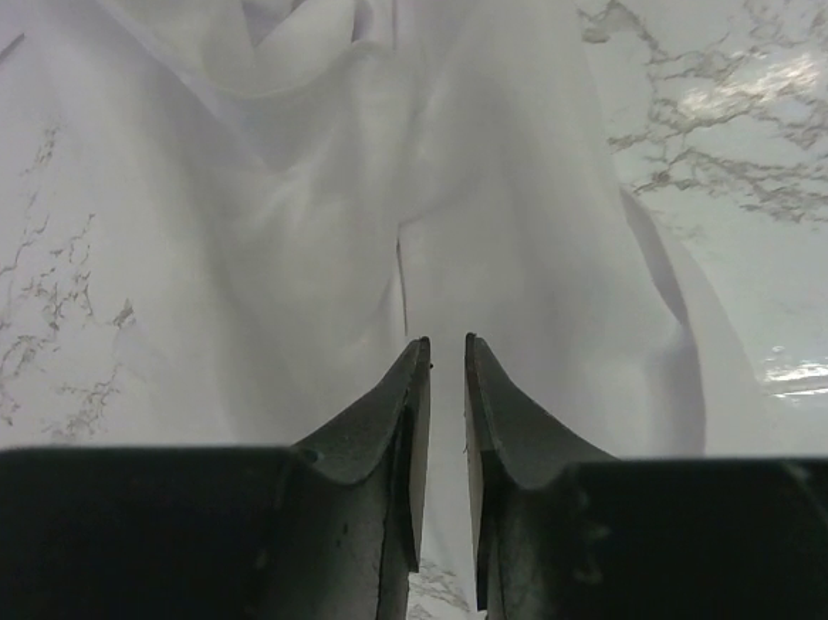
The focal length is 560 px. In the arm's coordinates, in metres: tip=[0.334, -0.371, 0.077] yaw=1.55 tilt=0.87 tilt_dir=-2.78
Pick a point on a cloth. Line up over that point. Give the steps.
Cloth: pixel (348, 152)
Where the gripper would land: (517, 316)
Gap right in the picture ≈ -0.068 m
Gap up in the picture ≈ 0.064 m
Picture right, in the arm's axes = (cos(yaw), sin(yaw)) = (cos(1.55), sin(1.55)) = (0.021, 1.000)
Picture up, in the arm's axes = (-sin(yaw), cos(yaw)) = (-1.000, 0.021)
Move = gap right * picture right + gap up * picture up = -0.068 * (0.021, 1.000) + 0.064 * (-1.000, 0.021) = (-0.065, -0.067) m
Target = tip + move = (0.334, -0.371) + (-0.065, -0.067) = (0.269, -0.438) m
Length of the move = sqrt((-0.065)^2 + (-0.067)^2) = 0.093 m
Lined up before moving (within 0.02 m)? 0.093 >= 0.02, so no
